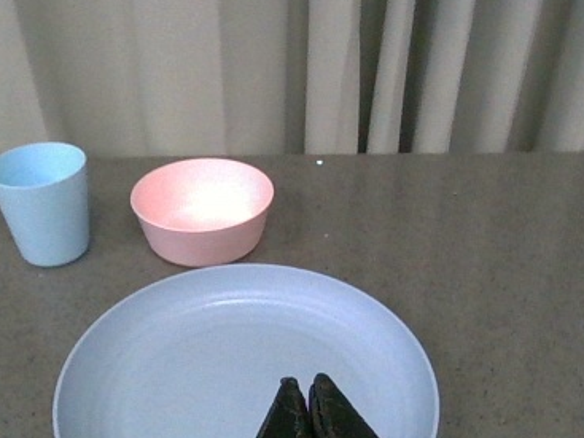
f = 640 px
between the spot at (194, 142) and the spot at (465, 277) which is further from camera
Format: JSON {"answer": "spot at (194, 142)"}
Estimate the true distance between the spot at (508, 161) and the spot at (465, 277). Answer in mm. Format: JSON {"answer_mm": 234}
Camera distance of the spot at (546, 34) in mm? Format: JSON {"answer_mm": 685}
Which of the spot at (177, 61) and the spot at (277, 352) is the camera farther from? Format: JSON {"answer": "spot at (177, 61)"}
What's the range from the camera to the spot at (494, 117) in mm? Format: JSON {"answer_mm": 713}
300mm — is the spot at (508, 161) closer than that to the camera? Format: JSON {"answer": false}
